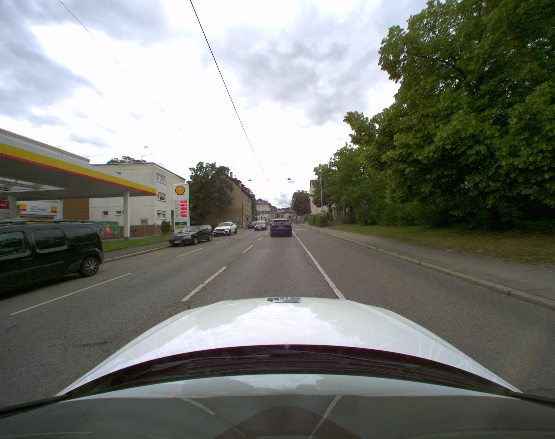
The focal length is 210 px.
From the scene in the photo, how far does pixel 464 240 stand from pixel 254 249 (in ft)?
30.7

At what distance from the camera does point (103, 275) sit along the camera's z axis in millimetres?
6898

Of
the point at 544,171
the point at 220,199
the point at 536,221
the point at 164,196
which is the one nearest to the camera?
the point at 544,171

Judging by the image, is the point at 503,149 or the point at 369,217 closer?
the point at 503,149

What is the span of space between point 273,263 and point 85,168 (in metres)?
14.2

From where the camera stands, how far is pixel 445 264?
19.5ft

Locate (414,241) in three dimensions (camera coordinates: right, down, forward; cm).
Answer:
(664, 113, 1032)

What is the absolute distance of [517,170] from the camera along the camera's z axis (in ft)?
20.4

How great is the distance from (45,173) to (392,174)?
64.5ft

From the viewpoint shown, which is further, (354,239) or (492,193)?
(354,239)

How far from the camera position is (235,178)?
62.9 m

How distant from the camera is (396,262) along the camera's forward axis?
23.1 feet

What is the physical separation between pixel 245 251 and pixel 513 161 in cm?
998

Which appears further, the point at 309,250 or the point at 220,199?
the point at 220,199

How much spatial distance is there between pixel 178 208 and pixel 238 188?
29.0 metres

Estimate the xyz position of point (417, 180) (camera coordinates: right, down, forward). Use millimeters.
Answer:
(6659, -1843, 10180)

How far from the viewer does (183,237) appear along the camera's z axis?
46.8 ft

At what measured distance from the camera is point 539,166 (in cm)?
547

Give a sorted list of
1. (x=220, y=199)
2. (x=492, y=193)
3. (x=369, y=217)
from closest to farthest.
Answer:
(x=492, y=193), (x=369, y=217), (x=220, y=199)

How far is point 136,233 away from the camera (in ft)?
93.2

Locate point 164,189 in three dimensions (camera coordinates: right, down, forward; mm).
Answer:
(-17909, -4332, 31741)

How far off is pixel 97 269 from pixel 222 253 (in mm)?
4586

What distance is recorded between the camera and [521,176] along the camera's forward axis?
6066 mm
